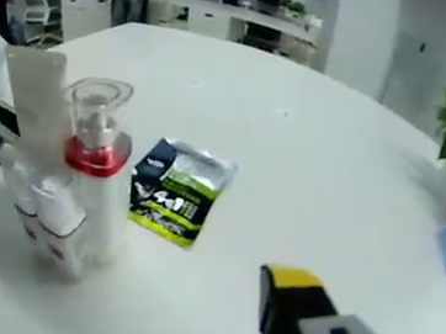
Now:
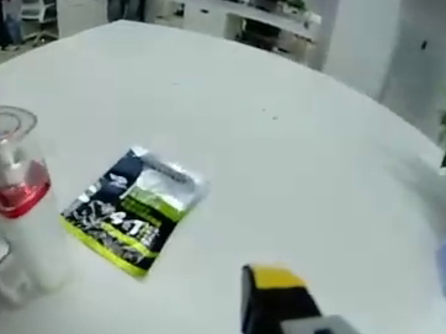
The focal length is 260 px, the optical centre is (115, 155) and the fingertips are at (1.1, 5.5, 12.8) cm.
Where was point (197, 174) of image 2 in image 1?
[225, 159]
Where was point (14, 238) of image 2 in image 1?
[91, 205]
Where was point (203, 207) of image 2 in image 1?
[233, 187]
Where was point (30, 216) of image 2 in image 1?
[112, 181]
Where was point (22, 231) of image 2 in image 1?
[102, 196]
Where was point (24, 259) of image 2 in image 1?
[95, 228]
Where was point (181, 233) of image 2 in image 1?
[217, 209]
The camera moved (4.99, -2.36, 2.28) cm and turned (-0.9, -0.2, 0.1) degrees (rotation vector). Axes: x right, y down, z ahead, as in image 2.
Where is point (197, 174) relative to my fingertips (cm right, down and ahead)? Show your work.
In image 1: (225, 159)
Lens distortion: too large to triangulate
Depth by eye ≈ 32.5 cm
Right of the camera ≈ 10.7 cm
Down from the camera ≈ 2.5 cm
Offset = (right, down, depth) − fingertips = (10.7, 2.5, 32.5) − (1.1, 5.5, 12.8) = (9.6, -3.0, 19.7) cm
Between the fingers? no
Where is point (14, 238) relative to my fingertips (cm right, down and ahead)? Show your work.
In image 1: (91, 205)
Lens distortion: too large to triangulate
Depth by eye ≈ 14.7 cm
Right of the camera ≈ -6.3 cm
Down from the camera ≈ 5.2 cm
Offset = (right, down, depth) − fingertips = (-6.3, 5.2, 14.7) − (1.1, 5.5, 12.8) = (-7.4, -0.3, 1.9) cm
Between the fingers? no
